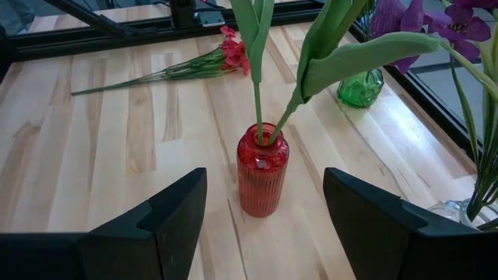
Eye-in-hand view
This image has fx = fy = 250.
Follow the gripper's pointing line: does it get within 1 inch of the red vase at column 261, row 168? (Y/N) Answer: N.
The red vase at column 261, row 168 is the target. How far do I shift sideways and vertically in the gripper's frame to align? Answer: 0.002 m right, 0.054 m down.
